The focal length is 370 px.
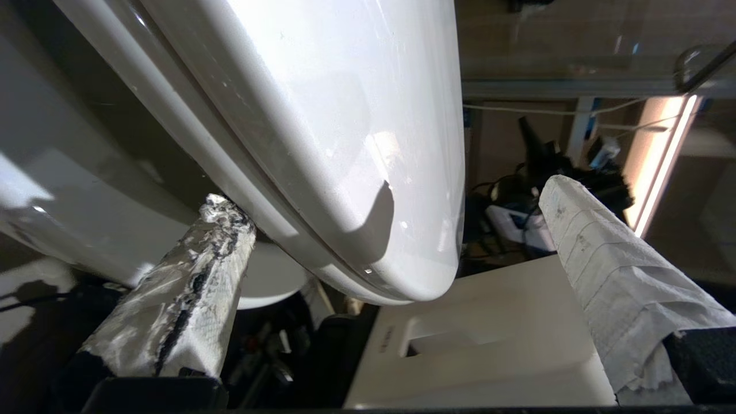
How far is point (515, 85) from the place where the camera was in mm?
1340
